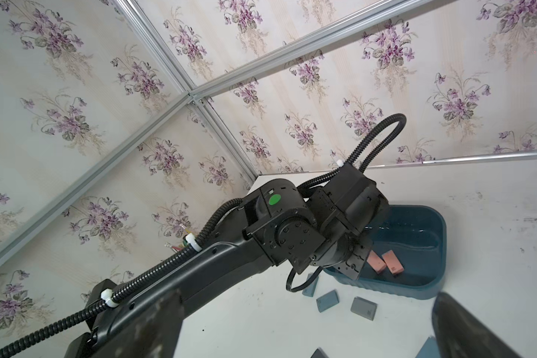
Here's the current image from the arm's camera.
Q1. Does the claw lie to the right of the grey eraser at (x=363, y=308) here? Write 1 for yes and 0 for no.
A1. 0

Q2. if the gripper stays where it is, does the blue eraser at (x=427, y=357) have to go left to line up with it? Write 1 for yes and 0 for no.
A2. 1

